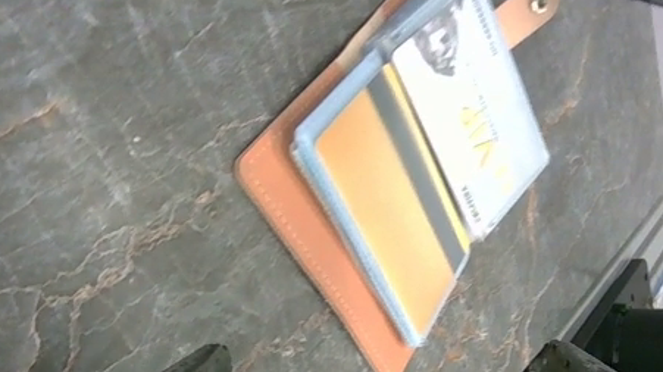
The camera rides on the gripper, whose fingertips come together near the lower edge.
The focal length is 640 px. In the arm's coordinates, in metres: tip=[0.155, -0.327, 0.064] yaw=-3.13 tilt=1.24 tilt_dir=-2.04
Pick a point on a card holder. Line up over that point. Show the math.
Card holder: pixel (268, 175)
Where the gripper would land: (232, 358)
Offset right in the picture ~ 0.009 m
Offset up in the picture ~ 0.055 m
Picture right, in the arm's axes = (cos(yaw), sin(yaw)) = (cos(-3.13), sin(-3.13)) = (-1.000, -0.012)
Picture up, in the arm's axes = (-sin(yaw), cos(yaw)) = (0.012, -1.000)
Move = offset right * picture right + offset up * picture up = 0.009 * (-1.000, -0.012) + 0.055 * (0.012, -1.000) = (-0.008, -0.055) m
Goal = tip + move = (0.155, -0.327) + (-0.008, -0.055) = (0.147, -0.382) m
Length of the move = sqrt((-0.008)**2 + (-0.055)**2) = 0.056 m
Already lined up (within 0.02 m)? 0.056 >= 0.02, so no
